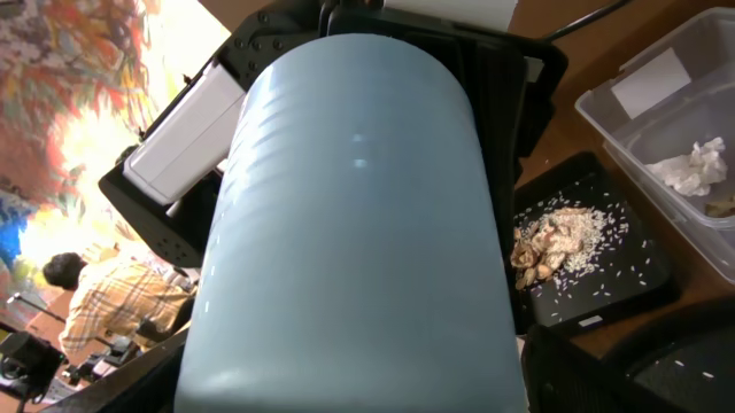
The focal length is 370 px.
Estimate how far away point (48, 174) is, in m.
2.867
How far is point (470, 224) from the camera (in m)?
0.075
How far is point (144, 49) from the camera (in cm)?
238.7
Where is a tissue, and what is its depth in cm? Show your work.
Position in the image: (687, 172)
Opposite edges: (685, 155), (703, 195)
Size in the image = √((703 − 685)² + (195 − 155)²) = 44 px
True size ≈ 4.8 cm
Depth = focal length × true size ÷ size in the image = 370 × 4.8 ÷ 44 = 40.4 cm
